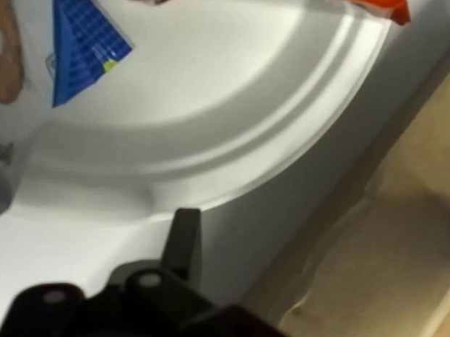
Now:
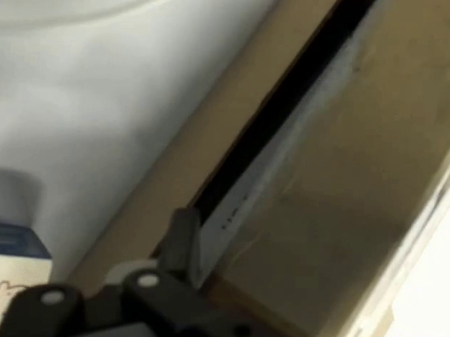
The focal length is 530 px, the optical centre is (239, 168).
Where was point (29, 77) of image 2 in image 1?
[132, 250]
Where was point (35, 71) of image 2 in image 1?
[138, 244]
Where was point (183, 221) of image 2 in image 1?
on the gripper
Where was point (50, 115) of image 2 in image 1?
hidden
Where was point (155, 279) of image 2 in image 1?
on the gripper
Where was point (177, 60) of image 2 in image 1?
[262, 227]
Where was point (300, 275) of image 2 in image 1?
out of view
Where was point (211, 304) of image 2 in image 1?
on the gripper
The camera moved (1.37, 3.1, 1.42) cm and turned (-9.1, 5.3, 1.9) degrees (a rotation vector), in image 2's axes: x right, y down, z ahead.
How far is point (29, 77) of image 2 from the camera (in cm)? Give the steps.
Match in image 1: (132, 250)
Lens distortion: small
Without the rotation = (132, 250) rotated by (9.1, -5.3, -1.9) degrees = (83, 170)
Shift in y = 170 - 77 = 93 px
Pixels from centre = 170 - 168 = 2 px
Depth = (focal length * move down - pixels from centre * move ahead) / shift = (530 * 3.1 - 2 * 1.42) / 93 = (1643 - 2.84) / 93 = 1640.16 / 93 = 17.6 cm
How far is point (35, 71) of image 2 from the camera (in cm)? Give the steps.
Match in image 1: (138, 244)
Lens distortion: small
Without the rotation = (138, 244) rotated by (9.1, -5.3, -1.9) degrees = (89, 164)
Shift in y = 164 - 71 = 93 px
Pixels from centre = 164 - 168 = -4 px
Depth = (focal length * move down - pixels from centre * move ahead) / shift = (530 * 3.1 - (-4) * 1.42) / 93 = (1643 - (-5.68)) / 93 = 1648.68 / 93 = 17.7 cm
